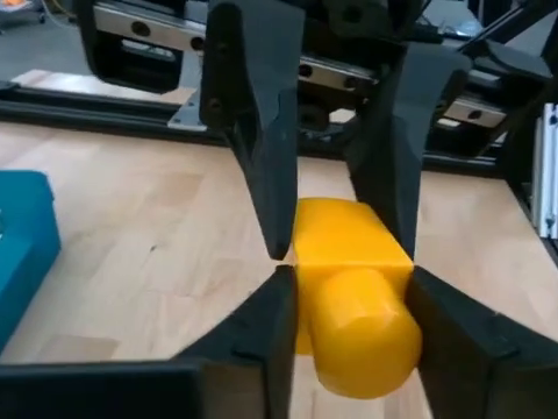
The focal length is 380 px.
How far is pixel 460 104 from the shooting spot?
0.159 metres

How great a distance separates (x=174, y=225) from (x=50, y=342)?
14.4 centimetres

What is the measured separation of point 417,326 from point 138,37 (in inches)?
5.65

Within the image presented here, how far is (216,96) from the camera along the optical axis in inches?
5.44

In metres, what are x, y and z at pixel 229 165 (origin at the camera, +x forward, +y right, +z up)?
(0.475, -0.060, 0.054)

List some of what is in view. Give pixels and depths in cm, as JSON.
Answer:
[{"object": "yellow brick", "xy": [347, 279], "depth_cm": 9.1}]

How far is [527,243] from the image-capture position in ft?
1.230

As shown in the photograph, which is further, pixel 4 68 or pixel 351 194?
pixel 4 68

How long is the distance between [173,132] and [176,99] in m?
0.130

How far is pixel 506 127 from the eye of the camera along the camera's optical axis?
0.167 m

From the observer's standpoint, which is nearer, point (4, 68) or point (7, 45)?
point (4, 68)

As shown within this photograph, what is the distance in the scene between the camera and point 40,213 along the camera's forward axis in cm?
30.7

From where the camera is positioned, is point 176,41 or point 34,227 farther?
point 34,227

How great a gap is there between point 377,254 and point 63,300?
0.292 meters

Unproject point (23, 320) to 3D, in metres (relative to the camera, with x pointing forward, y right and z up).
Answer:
(0.293, -0.188, -0.082)

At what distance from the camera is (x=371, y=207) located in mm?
131

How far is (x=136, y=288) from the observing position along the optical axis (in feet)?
1.049

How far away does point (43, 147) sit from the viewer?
49.7cm
